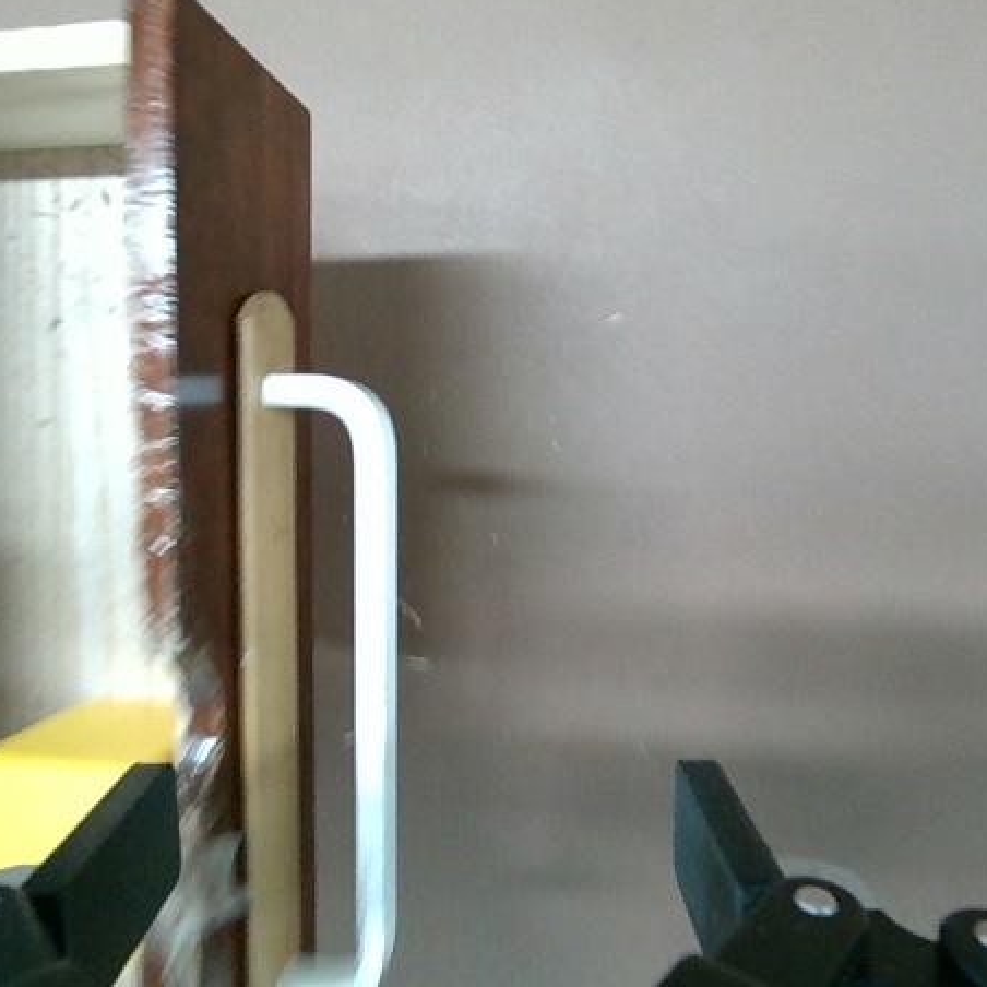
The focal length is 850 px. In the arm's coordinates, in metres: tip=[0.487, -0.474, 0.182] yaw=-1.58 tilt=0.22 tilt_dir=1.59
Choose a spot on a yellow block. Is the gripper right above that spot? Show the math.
Yellow block: at (36, 780)
Where the gripper would land: (561, 577)
Offset right in the image ≈ -0.109 m
Offset up in the image ≈ -0.018 m
Image right, in the arm's axes = (cos(yaw), sin(yaw)) = (cos(-1.58), sin(-1.58)) = (-0.009, -1.000)
Image up, in the arm's axes = (-sin(yaw), cos(yaw)) = (1.000, -0.009)
Move = offset right × image right + offset up × image up = -0.109 × (-0.009, -1.000) + (-0.018) × (1.000, -0.009) = (-0.017, 0.109) m
Target = tip + move = (0.487, -0.474) + (-0.017, 0.109) = (0.470, -0.365) m
Distance to move = √((-0.017)² + 0.109²) = 0.110 m
Lined up (within 0.02 m)? 0.110 ≥ 0.02, so no
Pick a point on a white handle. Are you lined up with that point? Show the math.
White handle: at (352, 402)
Where the gripper would land: (561, 577)
Offset right in the image ≈ -0.024 m
Offset up in the image ≈ 0.075 m
Image right, in the arm's axes = (cos(yaw), sin(yaw)) = (cos(-1.58), sin(-1.58)) = (-0.009, -1.000)
Image up, in the arm's axes = (-sin(yaw), cos(yaw)) = (1.000, -0.009)
Move = offset right × image right + offset up × image up = -0.024 × (-0.009, -1.000) + 0.075 × (1.000, -0.009) = (0.075, 0.023) m
Target = tip + move = (0.487, -0.474) + (0.075, 0.023) = (0.562, -0.451) m
Distance to move = √(0.075² + 0.023²) = 0.078 m
Lined up (within 0.02 m)? 0.078 ≥ 0.02, so no
